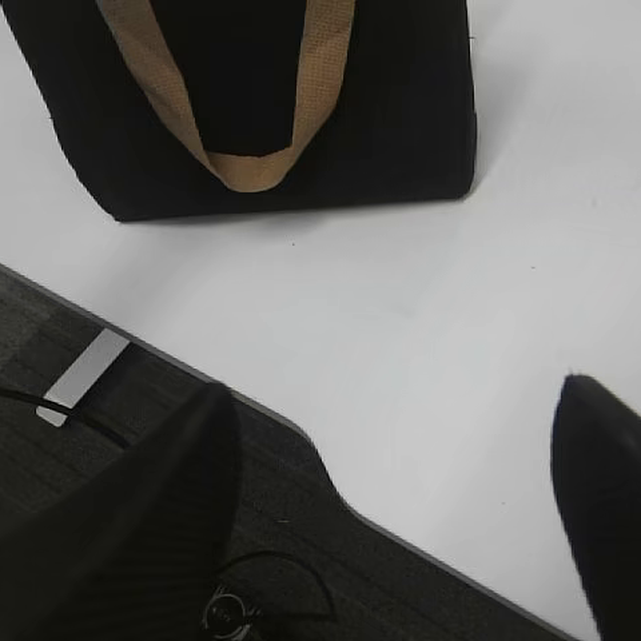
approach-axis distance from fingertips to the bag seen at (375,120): 26.7 cm
